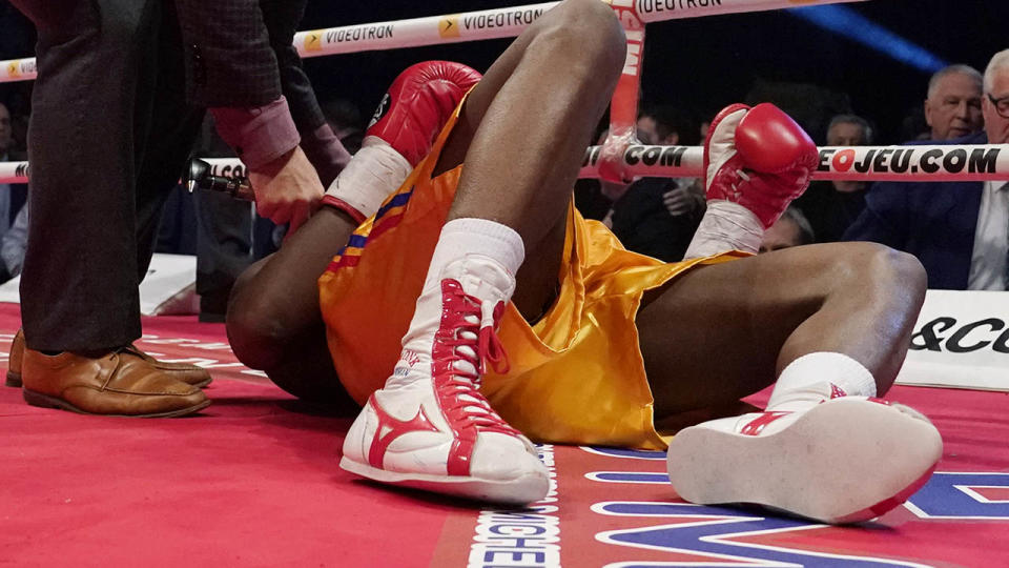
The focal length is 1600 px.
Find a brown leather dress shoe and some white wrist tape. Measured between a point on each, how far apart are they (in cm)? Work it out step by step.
Brown leather dress shoe: at (167, 367), depth: about 256.9 cm
White wrist tape: at (370, 176), depth: about 235.7 cm
Difference in the image plane: about 45.1 cm
Depth difference = 256.9 - 235.7 = 21.2 cm
Straight-line distance = sqrt(difference in the image plane^2 + depth difference^2) = sqrt(45.1^2 + 21.2^2) = 49.8 cm
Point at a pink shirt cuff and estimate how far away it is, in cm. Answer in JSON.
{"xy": [258, 132], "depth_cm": 233.0}
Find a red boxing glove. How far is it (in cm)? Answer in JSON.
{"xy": [400, 135], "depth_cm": 235.4}
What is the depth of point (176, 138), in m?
2.608
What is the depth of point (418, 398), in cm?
186.1
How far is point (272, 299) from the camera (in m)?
2.318
